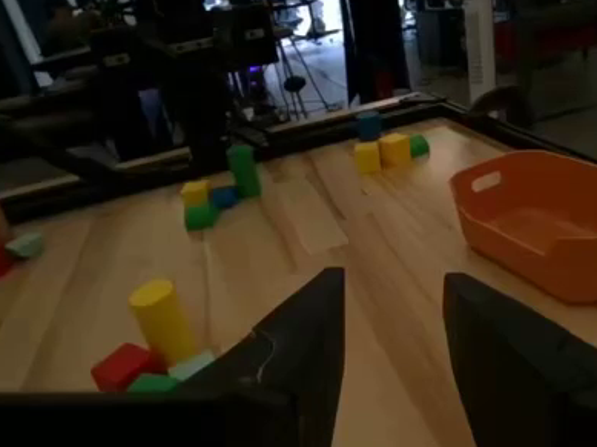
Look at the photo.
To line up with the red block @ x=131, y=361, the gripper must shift left.
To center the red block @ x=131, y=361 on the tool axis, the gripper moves 15.4 centimetres left and 15.0 centimetres down.
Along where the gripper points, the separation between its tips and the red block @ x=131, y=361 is 16.7 centimetres.
